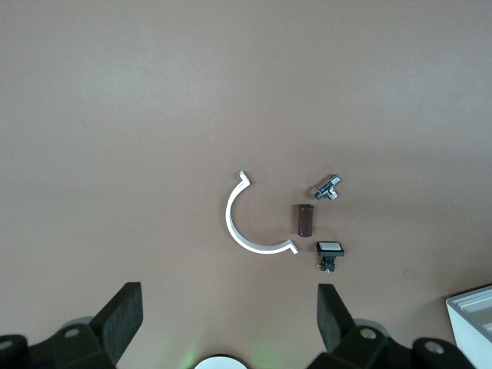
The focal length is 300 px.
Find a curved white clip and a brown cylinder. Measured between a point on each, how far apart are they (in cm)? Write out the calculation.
Curved white clip: pixel (248, 245), depth ≈ 60.5 cm
Brown cylinder: pixel (304, 223), depth ≈ 58.4 cm
Offset in the image plane ≈ 12.0 cm
Depth offset = 60.5 - 58.4 = 2.1 cm
Distance = √(offset in the image plane² + depth offset²) = √(12.0² + 2.1²) = 12.2 cm
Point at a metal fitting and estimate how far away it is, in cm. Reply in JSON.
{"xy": [325, 190], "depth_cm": 57.3}
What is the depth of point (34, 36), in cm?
53.1
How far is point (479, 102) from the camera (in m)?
0.55
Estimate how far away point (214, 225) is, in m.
0.61
